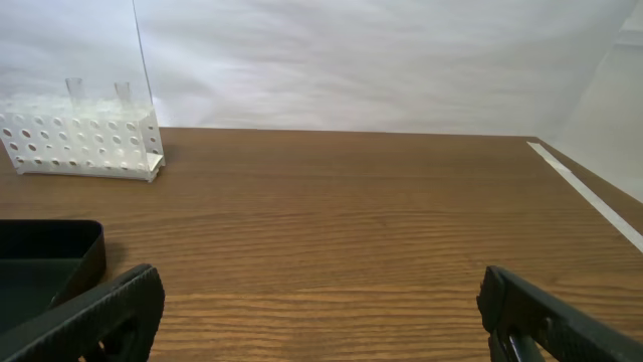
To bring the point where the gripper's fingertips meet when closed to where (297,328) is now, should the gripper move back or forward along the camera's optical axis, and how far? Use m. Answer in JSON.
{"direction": "forward", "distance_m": 0.178}

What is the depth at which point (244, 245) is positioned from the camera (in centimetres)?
35.4

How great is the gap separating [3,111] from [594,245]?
736mm

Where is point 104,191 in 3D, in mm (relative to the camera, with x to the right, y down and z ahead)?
(-277, 9, 415)

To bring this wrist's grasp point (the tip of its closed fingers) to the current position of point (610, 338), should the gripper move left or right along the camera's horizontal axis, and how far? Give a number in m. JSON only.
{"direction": "right", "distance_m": 0.052}

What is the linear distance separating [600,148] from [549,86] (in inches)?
6.06

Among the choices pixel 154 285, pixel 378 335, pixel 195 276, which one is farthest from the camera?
pixel 195 276

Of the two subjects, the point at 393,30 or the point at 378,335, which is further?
the point at 393,30

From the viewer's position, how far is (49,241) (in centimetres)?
30.5

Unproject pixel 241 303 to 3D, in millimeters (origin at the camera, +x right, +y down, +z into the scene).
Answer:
(-72, 106, 293)

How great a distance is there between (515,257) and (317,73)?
41.4cm

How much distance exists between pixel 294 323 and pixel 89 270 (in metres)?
0.179

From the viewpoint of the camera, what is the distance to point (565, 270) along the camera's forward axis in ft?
1.179

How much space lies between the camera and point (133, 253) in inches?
13.01

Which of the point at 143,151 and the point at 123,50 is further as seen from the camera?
the point at 123,50

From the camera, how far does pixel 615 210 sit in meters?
0.474

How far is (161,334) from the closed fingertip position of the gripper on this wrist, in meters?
0.227

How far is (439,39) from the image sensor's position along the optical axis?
568mm

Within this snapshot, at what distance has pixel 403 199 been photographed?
453mm

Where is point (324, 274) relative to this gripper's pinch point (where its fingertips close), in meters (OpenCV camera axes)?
(0.001, 0.061, 0.231)

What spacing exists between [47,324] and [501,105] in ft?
2.431

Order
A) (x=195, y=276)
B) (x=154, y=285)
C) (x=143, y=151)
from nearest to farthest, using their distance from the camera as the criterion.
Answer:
(x=154, y=285) < (x=195, y=276) < (x=143, y=151)

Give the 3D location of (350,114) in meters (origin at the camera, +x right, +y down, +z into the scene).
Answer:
(0.053, -0.133, 0.624)

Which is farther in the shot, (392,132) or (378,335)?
(392,132)

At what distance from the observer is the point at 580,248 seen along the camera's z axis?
0.393 meters

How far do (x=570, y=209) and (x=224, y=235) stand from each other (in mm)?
477

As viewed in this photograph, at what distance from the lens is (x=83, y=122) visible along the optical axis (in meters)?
0.399
